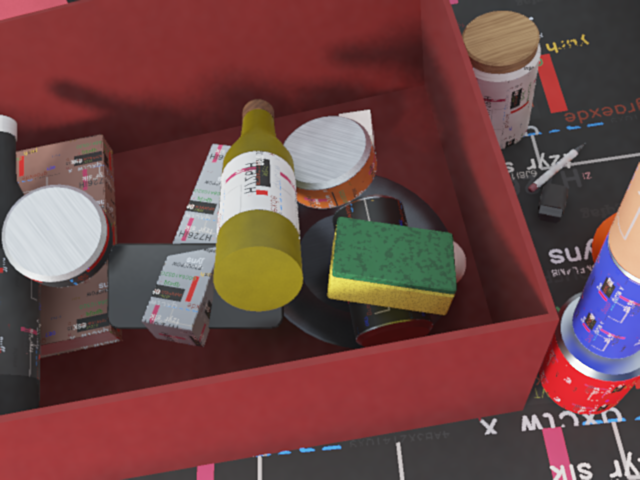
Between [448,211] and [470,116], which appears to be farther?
[448,211]

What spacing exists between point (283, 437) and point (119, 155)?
43.5 cm

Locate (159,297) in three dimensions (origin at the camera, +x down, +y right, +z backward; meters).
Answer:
(0.049, -0.138, -0.542)

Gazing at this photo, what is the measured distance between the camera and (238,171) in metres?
0.480

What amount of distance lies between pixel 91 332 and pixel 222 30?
32.8cm

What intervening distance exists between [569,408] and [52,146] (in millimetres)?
578

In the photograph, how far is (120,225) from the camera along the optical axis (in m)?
0.741

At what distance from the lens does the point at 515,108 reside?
640 millimetres

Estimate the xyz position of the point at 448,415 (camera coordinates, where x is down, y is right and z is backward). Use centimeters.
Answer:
(15.2, 11.1, -54.7)

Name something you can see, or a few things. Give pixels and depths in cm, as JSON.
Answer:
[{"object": "jar", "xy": [505, 69], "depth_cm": 59.3}, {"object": "can", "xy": [331, 161], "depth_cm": 54.3}]

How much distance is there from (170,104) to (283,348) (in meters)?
0.317

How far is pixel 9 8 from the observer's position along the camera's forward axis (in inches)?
83.46

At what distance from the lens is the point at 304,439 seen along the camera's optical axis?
21.88 inches

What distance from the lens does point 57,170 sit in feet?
2.190

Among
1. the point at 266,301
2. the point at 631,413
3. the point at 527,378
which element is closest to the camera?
the point at 266,301

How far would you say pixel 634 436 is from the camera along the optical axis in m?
0.540

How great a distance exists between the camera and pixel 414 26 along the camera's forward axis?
68.1 cm

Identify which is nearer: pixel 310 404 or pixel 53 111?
pixel 310 404
